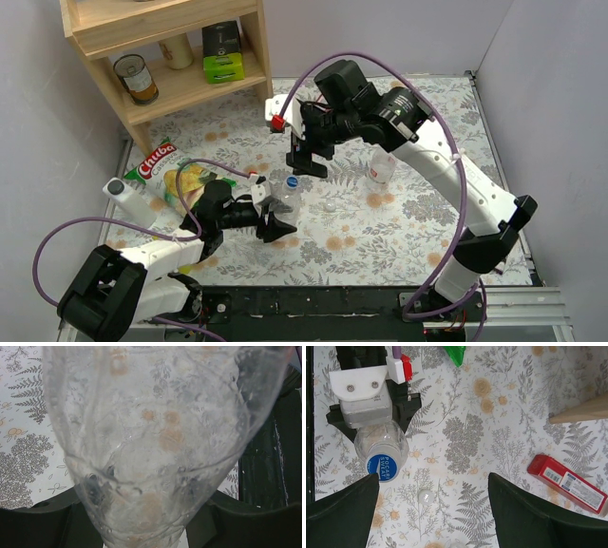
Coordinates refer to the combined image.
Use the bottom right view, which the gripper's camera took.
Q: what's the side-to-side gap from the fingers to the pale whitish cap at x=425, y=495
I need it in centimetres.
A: 1.9 centimetres to the left, more or less.
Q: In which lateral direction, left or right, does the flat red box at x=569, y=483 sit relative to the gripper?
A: Right.
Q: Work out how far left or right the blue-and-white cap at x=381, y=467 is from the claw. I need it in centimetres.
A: 4.3 centimetres to the left, more or less.
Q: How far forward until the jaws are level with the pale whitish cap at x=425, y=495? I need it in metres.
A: Around 0.133 metres forward.
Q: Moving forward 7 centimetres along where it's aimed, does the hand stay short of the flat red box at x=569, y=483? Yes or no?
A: yes
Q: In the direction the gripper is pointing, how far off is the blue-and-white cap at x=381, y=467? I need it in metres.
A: 0.023 metres or so.
